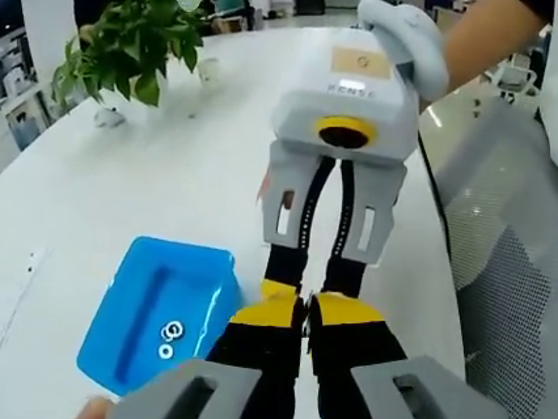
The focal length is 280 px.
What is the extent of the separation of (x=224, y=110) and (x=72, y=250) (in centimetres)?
45.2

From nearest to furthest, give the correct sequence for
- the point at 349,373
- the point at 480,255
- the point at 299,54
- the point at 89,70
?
1. the point at 349,373
2. the point at 480,255
3. the point at 89,70
4. the point at 299,54

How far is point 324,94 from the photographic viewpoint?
102 mm

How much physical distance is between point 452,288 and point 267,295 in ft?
0.700

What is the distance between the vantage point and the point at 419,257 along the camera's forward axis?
286 mm

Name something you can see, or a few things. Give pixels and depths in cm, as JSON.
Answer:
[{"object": "potted plant", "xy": [136, 45], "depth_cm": 39.7}]

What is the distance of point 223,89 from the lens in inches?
28.53

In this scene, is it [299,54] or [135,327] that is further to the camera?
[299,54]

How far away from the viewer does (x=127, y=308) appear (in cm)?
25.5

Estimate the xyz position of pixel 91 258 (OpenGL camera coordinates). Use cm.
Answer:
(-27.2, -8.0, -33.0)

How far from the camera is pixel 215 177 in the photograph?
43.4 cm

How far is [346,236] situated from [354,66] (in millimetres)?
96

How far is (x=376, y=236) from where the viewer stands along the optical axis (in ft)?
0.512

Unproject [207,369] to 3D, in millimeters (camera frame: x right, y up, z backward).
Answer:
(-19, -42, -61)

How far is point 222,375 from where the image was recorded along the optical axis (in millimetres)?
59

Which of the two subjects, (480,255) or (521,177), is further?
(480,255)

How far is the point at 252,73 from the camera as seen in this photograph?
80.1 centimetres
